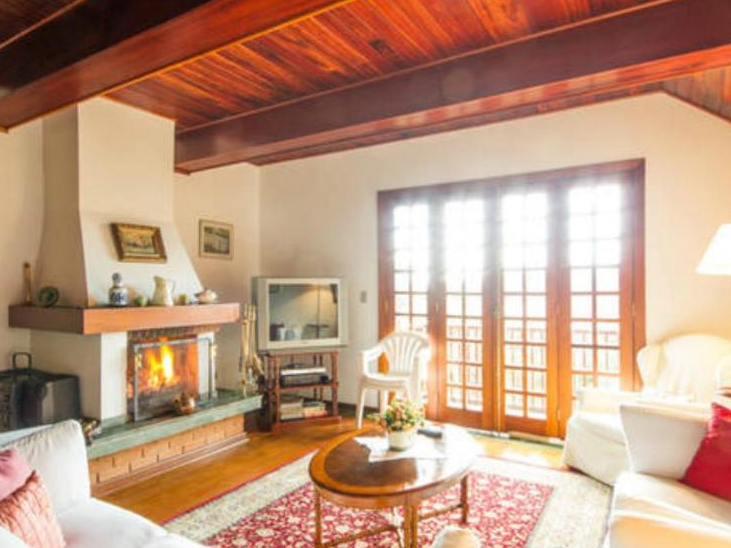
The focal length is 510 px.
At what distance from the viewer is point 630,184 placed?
4106mm

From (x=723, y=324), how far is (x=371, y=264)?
109 inches

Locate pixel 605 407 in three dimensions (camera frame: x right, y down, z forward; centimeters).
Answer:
(157, 89, 356)

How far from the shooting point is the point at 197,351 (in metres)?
3.97

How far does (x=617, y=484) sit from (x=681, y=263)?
2131 millimetres

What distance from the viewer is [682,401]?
336cm

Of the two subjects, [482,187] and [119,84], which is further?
[482,187]

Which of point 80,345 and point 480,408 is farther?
point 480,408

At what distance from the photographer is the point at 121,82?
2.53m

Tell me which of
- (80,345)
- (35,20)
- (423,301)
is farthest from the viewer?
(423,301)

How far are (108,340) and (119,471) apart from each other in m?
0.86

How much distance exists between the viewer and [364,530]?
261 cm

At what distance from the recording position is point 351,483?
221cm

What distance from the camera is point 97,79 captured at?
2483mm

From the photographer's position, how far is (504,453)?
401 cm

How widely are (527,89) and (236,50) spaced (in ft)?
5.33

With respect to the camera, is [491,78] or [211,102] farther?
[211,102]

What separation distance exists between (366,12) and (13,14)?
1.75 meters

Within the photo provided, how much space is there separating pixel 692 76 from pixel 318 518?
3.50 meters

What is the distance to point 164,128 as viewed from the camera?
13.1 feet

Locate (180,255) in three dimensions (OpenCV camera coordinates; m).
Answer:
(-1.54, -0.15, 4.06)

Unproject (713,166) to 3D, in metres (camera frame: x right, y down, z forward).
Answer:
(2.41, -0.75, 3.81)

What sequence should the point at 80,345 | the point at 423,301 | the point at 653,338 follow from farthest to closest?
1. the point at 423,301
2. the point at 653,338
3. the point at 80,345
